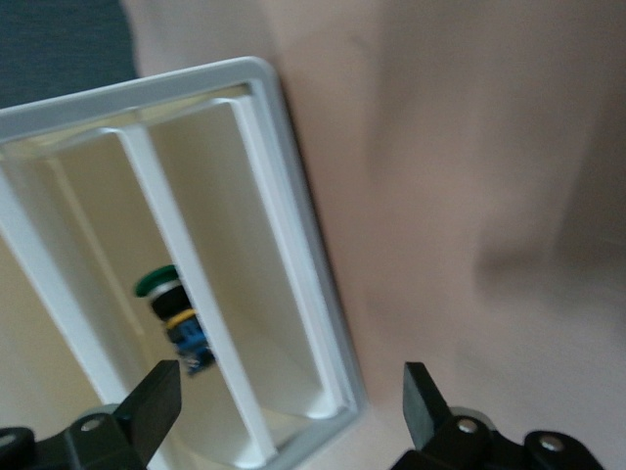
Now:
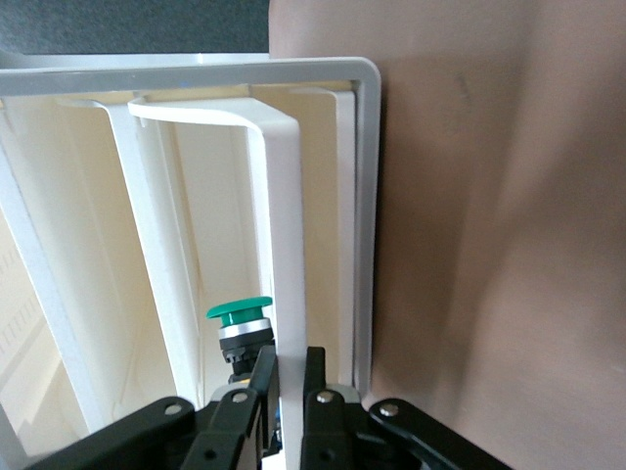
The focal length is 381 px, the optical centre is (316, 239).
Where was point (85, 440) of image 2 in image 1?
on the gripper
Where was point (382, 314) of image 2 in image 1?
[352, 312]
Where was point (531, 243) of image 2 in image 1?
[482, 161]
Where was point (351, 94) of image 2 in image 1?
[247, 97]
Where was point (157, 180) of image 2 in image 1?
[57, 247]
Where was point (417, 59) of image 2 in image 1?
[303, 38]
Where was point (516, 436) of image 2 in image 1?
[537, 366]
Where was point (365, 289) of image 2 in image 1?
[326, 293]
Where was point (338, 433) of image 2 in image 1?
on the gripper
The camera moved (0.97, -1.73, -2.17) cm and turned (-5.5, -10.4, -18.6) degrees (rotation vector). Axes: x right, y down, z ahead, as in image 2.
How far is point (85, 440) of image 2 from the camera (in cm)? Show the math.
Match in image 1: it moves with the camera, so can't triangulate
Depth ~ 9.6 cm
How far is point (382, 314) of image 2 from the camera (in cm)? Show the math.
Match in image 1: (352, 312)
Lens distortion: small
Corrected for the turn = (352, 312) rotated by (5.5, 10.4, 18.6) degrees = (401, 296)
Disparity in x = 401 - 382 = 19 px
Pixels from centre = 401 - 316 = 85 px
Depth = (focal length * move right - pixels from centre * move ahead) / disparity = (381 * 0.97 - 85 * (-2.17)) / 19 = (369.57 - (-184.45)) / 19 = 554.02 / 19 = 29.2 cm
